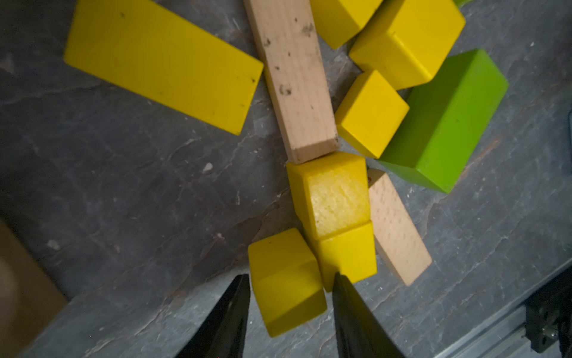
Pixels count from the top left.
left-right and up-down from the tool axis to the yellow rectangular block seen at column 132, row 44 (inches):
left: 2.2, up: 3.7
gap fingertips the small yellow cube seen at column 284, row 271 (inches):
0.6
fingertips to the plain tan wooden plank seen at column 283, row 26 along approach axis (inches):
1.4
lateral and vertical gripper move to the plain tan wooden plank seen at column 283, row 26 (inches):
left: 0.1, up: 4.0
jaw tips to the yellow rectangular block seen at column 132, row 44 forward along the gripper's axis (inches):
0.8
